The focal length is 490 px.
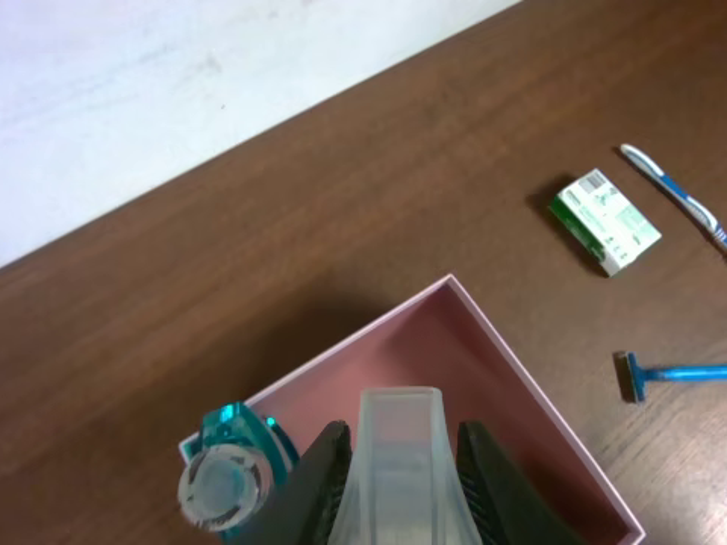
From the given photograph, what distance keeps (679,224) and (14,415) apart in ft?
1.902

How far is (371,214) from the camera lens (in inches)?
17.52

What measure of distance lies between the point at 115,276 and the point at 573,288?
386 mm

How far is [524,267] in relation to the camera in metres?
0.428

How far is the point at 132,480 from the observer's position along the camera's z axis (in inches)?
14.14

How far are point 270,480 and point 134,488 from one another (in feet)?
0.672

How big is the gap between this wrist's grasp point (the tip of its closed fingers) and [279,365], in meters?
0.308

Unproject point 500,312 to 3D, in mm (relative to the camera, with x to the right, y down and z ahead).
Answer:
(118, 34, 412)

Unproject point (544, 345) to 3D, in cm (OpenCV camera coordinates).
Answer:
(15.3, 6.2, 40.1)

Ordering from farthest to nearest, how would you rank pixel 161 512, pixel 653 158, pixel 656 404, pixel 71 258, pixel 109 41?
pixel 653 158 > pixel 71 258 > pixel 656 404 > pixel 161 512 > pixel 109 41

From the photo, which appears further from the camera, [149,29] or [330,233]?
[330,233]

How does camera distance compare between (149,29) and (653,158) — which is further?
(653,158)

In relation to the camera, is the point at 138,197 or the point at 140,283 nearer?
the point at 140,283

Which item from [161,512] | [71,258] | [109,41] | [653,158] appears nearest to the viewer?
[109,41]

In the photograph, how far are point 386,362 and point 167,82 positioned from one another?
26.6cm

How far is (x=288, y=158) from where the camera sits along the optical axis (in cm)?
46.6

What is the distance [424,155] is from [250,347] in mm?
239

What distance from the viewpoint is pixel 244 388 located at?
0.384 meters

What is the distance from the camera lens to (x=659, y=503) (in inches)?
13.96

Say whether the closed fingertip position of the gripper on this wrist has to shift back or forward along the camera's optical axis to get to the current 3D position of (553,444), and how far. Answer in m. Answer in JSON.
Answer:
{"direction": "forward", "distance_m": 0.218}

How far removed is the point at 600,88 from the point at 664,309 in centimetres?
25.3

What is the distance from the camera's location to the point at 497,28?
1.770 ft

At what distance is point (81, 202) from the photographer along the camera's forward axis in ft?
1.367

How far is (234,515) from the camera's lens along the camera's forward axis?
0.192 meters

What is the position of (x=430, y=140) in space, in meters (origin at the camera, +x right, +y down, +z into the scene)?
(0.067, -0.130, 0.478)

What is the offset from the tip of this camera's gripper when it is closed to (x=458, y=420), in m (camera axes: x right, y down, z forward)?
(0.065, 0.079, 0.277)

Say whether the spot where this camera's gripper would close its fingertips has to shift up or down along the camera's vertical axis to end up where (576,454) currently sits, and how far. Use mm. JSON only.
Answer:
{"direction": "down", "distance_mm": 78}
